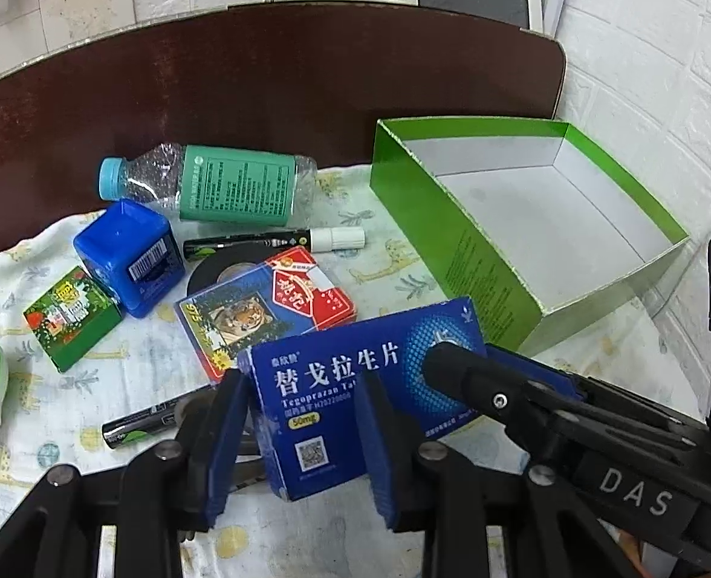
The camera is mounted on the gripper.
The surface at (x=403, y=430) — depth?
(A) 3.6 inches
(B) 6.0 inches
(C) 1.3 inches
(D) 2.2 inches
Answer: A
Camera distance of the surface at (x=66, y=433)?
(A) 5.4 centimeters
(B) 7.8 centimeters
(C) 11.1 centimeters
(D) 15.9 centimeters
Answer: D
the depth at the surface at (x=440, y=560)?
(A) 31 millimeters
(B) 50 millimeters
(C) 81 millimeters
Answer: B
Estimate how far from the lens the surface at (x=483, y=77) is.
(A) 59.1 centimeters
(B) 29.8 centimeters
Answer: B
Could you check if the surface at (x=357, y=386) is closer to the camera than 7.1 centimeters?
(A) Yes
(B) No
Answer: B
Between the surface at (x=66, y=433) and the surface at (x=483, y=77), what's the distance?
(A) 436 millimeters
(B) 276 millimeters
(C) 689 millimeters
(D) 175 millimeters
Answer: A
